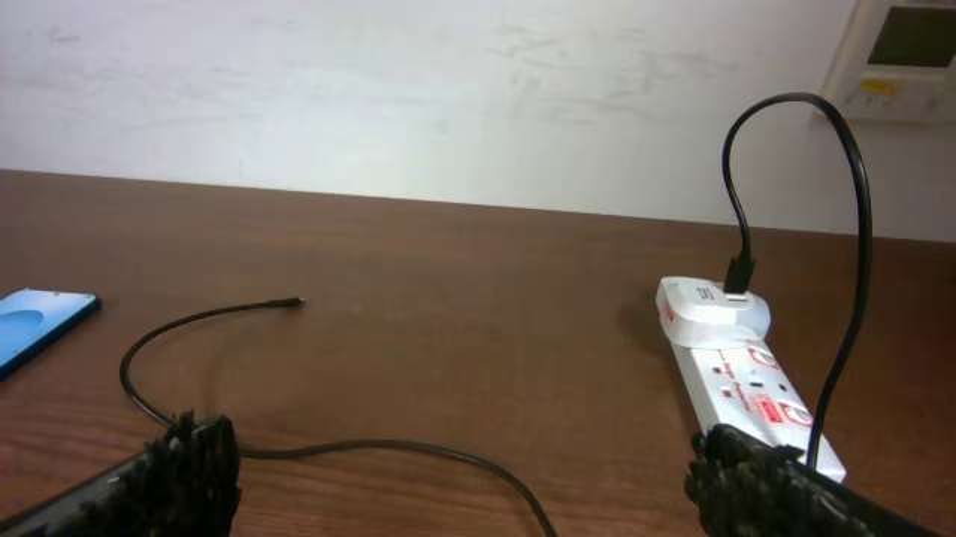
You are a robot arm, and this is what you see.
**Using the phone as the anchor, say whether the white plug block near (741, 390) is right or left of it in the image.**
right

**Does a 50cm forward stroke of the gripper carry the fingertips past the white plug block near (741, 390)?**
Yes

